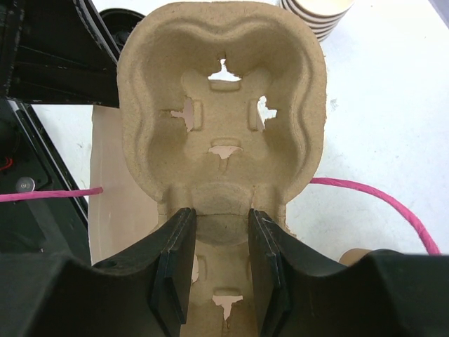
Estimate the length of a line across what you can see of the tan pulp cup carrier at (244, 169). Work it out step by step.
Real size ≈ 9.6 cm
Edge pixels: (128, 169), (316, 169)
Size in the image = 316 - 128 = 188 px
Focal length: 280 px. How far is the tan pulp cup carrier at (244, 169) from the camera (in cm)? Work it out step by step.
Depth = focal length × real size / size in the image = 280 × 9.6 / 188 = 14.3 cm
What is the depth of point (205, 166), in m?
0.163
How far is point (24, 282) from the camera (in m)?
0.031
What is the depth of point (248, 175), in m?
0.154
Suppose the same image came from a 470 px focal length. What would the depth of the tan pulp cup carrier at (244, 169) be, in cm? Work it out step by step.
Depth = focal length × real size / size in the image = 470 × 9.6 / 188 = 24.0 cm
